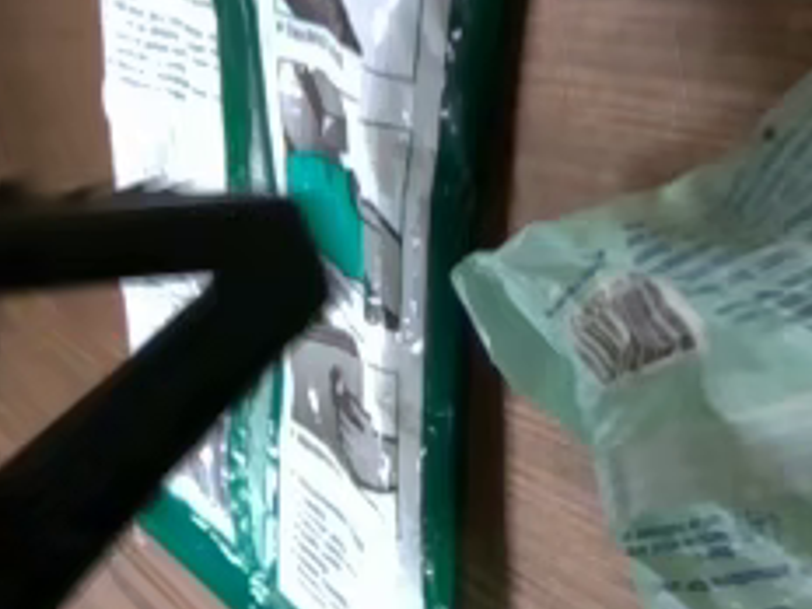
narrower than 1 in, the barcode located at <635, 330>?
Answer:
yep
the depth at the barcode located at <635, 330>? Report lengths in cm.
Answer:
14.8 cm
